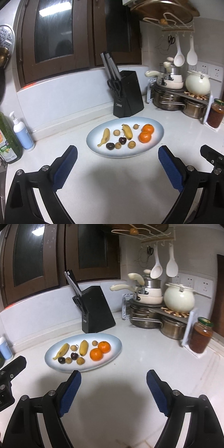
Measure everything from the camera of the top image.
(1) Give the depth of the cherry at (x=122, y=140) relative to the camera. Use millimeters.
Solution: 365
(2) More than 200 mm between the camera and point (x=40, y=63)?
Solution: Yes.
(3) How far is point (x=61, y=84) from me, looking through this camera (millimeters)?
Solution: 417
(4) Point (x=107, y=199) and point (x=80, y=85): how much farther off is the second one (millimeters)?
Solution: 274
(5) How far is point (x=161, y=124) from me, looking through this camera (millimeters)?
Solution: 466
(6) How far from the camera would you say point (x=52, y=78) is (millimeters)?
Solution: 407
